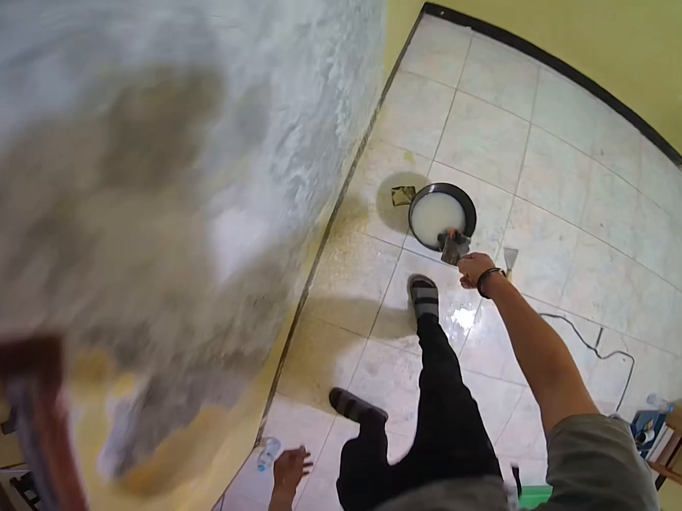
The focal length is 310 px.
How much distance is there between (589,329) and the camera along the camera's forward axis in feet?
3.639

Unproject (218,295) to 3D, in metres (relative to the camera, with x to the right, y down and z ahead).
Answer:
(-0.196, 0.064, 0.473)

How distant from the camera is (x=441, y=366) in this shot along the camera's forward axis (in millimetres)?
760

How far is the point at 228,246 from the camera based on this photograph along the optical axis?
1.500 ft

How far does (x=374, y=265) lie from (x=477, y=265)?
0.653 meters

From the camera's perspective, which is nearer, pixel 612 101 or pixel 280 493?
pixel 280 493

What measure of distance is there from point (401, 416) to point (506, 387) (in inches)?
18.90

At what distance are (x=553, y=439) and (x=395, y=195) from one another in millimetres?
1093

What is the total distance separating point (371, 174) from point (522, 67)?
0.957 meters

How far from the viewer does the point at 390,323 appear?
48.83 inches

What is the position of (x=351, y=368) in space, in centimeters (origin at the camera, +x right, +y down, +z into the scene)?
(4.1, 47.2, 124.5)

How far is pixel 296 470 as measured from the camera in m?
0.540

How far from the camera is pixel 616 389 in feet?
3.517

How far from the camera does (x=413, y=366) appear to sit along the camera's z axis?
1.211 metres

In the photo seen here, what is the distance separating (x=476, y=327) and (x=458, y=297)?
0.160m

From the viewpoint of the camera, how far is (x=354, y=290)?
4.105 feet

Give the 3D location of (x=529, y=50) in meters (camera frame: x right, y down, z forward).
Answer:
(0.933, -1.042, 1.114)

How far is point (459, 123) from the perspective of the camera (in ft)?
3.961

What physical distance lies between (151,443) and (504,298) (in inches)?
25.15

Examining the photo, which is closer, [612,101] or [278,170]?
[278,170]
